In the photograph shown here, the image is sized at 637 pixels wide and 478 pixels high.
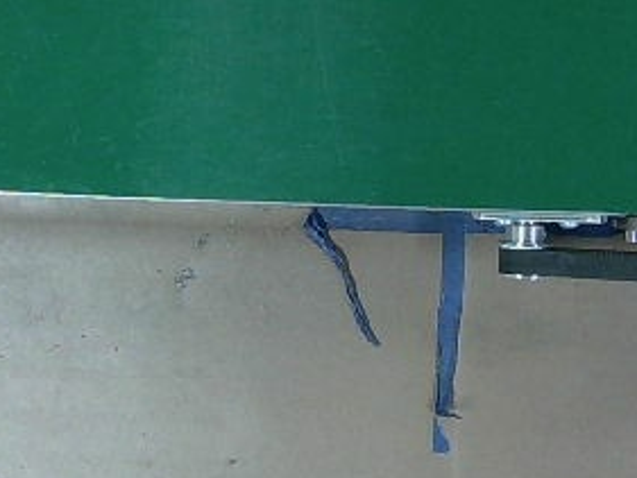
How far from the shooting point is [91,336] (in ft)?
1.56

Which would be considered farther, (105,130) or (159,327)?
(159,327)

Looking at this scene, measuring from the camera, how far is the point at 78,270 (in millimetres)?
473

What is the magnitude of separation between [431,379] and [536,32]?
0.16 meters

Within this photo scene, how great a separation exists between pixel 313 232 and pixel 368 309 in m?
0.04

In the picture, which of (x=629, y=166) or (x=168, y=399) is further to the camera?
(x=168, y=399)

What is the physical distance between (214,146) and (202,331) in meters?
0.11

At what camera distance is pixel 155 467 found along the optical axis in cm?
47.7

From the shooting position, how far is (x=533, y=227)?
407 millimetres

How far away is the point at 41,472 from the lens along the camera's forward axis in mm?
479

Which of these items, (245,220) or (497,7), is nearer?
(497,7)

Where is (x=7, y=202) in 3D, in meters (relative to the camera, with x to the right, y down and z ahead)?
(-0.138, -0.016, 0.472)

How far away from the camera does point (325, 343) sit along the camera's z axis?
469mm

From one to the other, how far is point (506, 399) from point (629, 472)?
6.3 cm

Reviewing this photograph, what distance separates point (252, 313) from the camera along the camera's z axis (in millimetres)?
470

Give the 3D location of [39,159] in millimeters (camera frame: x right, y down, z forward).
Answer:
(-104, -30, 397)

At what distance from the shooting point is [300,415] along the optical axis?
0.47 metres

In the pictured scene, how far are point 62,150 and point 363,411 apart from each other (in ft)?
0.58

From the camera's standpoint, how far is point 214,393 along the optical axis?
1.552ft

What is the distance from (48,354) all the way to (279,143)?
16.1 centimetres

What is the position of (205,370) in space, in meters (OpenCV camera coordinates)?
(-0.050, 0.059, 0.473)
